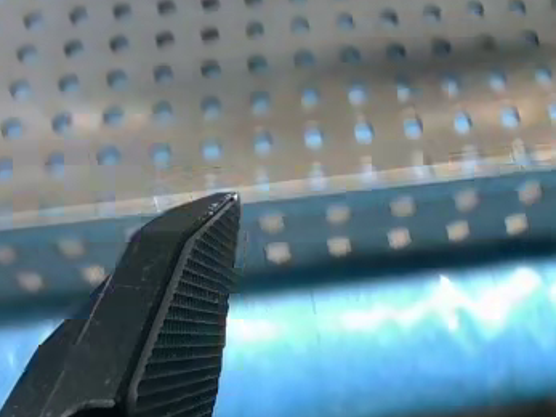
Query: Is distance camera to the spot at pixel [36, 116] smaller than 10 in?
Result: Yes.
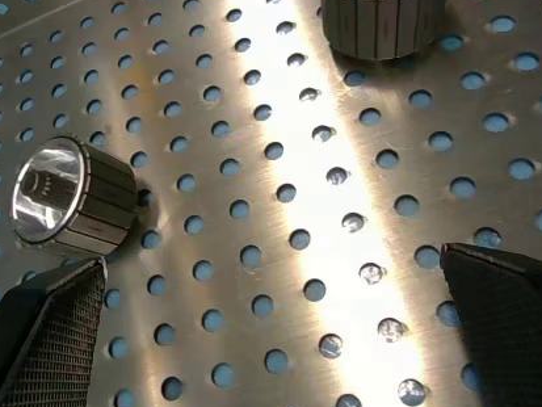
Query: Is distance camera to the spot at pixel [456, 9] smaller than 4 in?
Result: No.
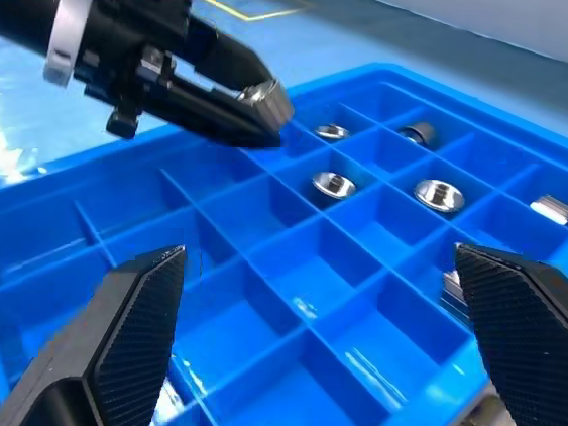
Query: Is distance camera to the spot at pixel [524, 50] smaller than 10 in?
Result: No.
